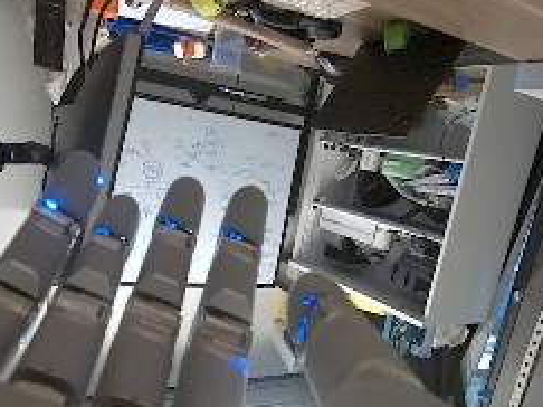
The photo places point (450, 173) at a depth of 2.34m.
Point (472, 303) lies at a distance from point (470, 77) of about 0.92m.
The distance from the camera to point (472, 271) comes out to 2.33m.
Out of point (425, 57) and point (392, 150), closest to the camera is point (425, 57).
